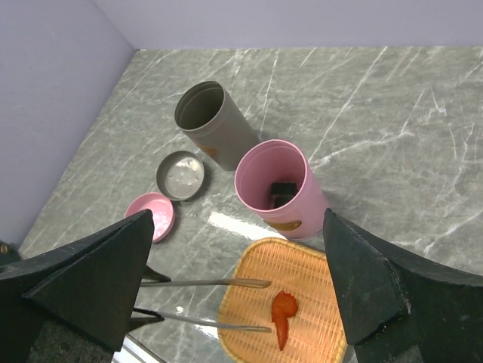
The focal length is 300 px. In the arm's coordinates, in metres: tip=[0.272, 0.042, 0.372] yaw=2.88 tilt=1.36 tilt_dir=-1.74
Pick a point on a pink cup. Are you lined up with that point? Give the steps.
Pink cup: at (275, 160)
Spot straight below the gripper: (341, 292)
Offset right in the picture ≈ -0.060 m
Offset up in the picture ≈ 0.186 m
Picture right, in the arm's axes = (cos(yaw), sin(yaw)) = (cos(2.88), sin(2.88)) = (-0.966, 0.259)
Picture up, in the arm's axes = (-sin(yaw), cos(yaw)) = (-0.259, -0.966)
Move = offset right × picture right + offset up × picture up = -0.060 × (-0.966, 0.259) + 0.186 × (-0.259, -0.966) = (0.010, -0.195) m
Target = tip + move = (0.272, 0.042) + (0.010, -0.195) = (0.282, -0.153) m
Distance to move = √(0.010² + (-0.195)²) = 0.195 m
Lined up (within 0.02 m)? 0.195 ≥ 0.02, so no
